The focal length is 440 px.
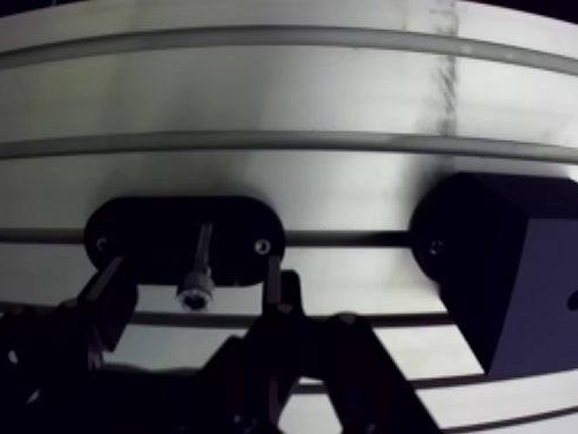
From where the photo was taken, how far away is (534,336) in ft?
0.542

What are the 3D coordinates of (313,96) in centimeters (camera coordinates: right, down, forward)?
(1.1, -5.6, 20.0)

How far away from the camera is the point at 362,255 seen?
0.229 meters

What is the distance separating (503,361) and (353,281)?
9.2 centimetres

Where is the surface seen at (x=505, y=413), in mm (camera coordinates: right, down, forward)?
(160, 143, 273)

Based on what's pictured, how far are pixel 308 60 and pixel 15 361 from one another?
0.170 metres

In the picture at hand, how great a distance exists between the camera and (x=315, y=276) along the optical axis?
0.232 metres

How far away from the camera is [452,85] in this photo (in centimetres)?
19.9

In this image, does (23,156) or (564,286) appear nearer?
(564,286)

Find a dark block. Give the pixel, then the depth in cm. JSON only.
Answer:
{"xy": [528, 271], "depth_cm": 15.5}

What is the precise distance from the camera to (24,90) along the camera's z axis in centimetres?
19.4

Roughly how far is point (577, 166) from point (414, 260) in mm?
112

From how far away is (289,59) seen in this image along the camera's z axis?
194 mm

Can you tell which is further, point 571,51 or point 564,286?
point 571,51

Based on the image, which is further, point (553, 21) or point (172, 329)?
point (172, 329)

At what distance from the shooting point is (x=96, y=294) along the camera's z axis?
0.452ft

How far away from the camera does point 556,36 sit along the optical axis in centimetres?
18.9

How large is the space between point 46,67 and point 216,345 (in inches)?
7.08
